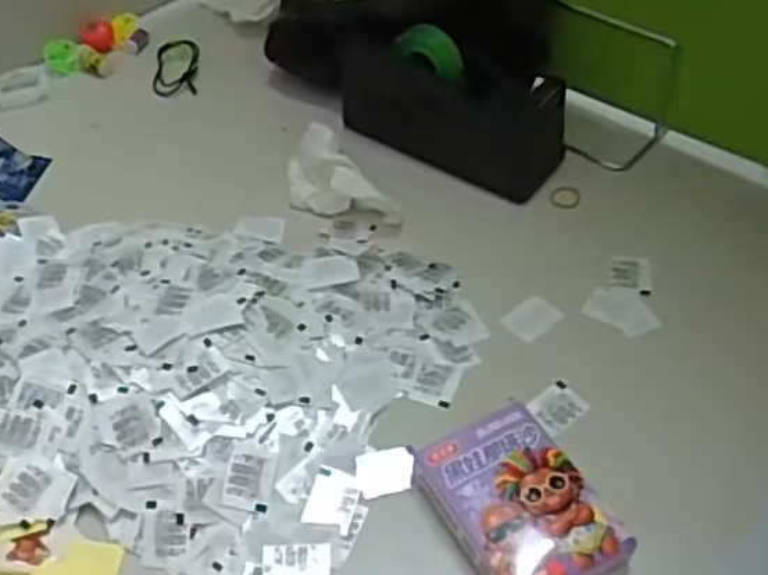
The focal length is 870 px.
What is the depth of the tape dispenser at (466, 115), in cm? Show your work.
Edge pixels: (342, 79), (564, 150)
True span ≈ 15.6 cm
Span in pixels = sqrt((564 - 342)^2 + (150 - 79)^2) = 233 px
Depth = focal length * true span / span in pixels = 870 * 15.6 / 233 = 58.2 cm
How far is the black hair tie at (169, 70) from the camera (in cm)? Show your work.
Edge pixels: (174, 40), (174, 95)
True span ≈ 4.4 cm
Span in pixels = 95 - 40 = 55 px
Depth = focal length * true span / span in pixels = 870 * 4.4 / 55 = 69.6 cm
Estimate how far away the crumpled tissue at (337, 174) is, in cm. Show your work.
Edge pixels: (310, 123), (396, 226)
True span ≈ 8.8 cm
Span in pixels = sqrt((396 - 310)^2 + (226 - 123)^2) = 134 px
Depth = focal length * true span / span in pixels = 870 * 8.8 / 134 = 57.1 cm
